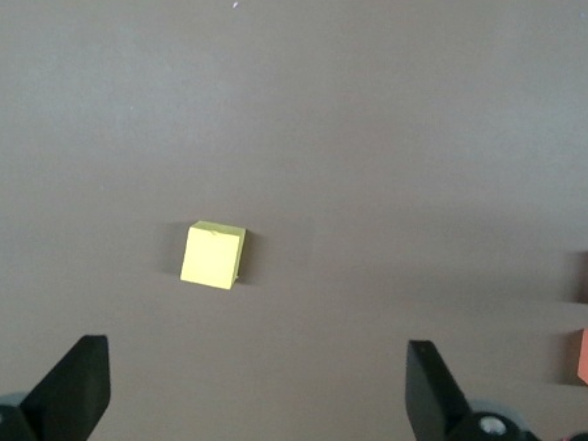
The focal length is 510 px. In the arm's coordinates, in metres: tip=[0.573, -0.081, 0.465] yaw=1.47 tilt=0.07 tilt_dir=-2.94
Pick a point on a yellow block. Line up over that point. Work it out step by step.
Yellow block: pixel (214, 245)
Where the gripper would land: (291, 218)
Offset right in the picture ≈ -0.086 m
Offset up in the picture ≈ -0.024 m
Picture right, in the arm's axes = (cos(yaw), sin(yaw)) = (cos(1.47), sin(1.47)) = (0.101, 0.995)
Picture up, in the arm's axes = (-sin(yaw), cos(yaw)) = (-0.995, 0.101)
Move = offset right × picture right + offset up × picture up = -0.086 × (0.101, 0.995) + (-0.024) × (-0.995, 0.101) = (0.015, -0.088) m
Target = tip + move = (0.573, -0.081) + (0.015, -0.088) = (0.588, -0.169) m
Length of the move = √(0.015² + (-0.088)²) = 0.089 m
Lined up before the move (within 0.02 m)? 0.089 ≥ 0.02, so no
